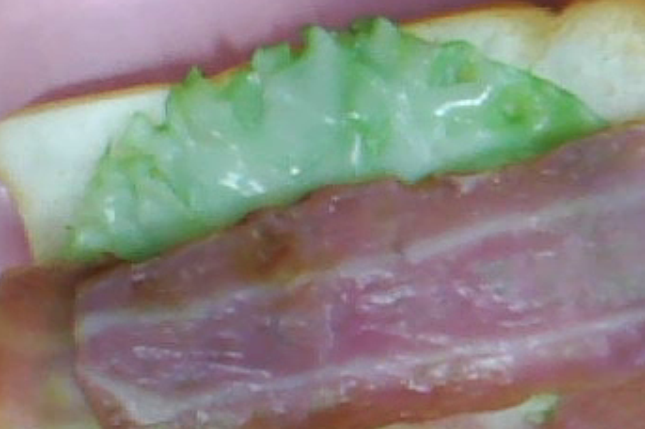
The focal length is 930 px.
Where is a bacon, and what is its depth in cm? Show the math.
Location: (356, 309)
Opposite edges: (424, 183), (477, 410)
Span in the image = sqrt((477 - 424)**2 + (410 - 183)**2) = 233 px
Physical span ~ 4.3 cm
Depth = focal length * physical span / span in the image = 930 * 4.3 / 233 = 17.2 cm
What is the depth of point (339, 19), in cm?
18.0
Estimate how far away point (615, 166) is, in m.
0.165
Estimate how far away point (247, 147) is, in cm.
16.1
